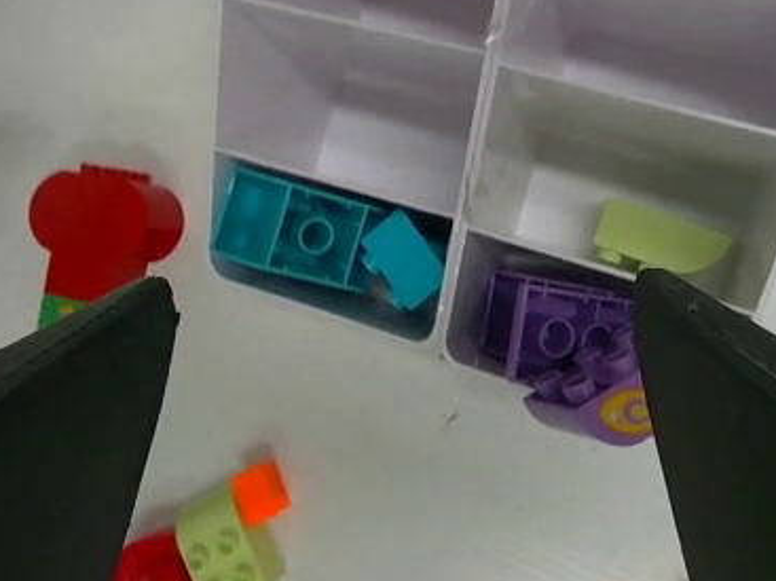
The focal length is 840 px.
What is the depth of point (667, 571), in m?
0.331
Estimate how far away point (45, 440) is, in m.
0.100
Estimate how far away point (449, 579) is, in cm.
35.2
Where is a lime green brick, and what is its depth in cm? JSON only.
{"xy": [231, 558], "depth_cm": 35.5}
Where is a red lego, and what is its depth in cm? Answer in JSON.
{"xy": [104, 220], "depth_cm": 37.3}
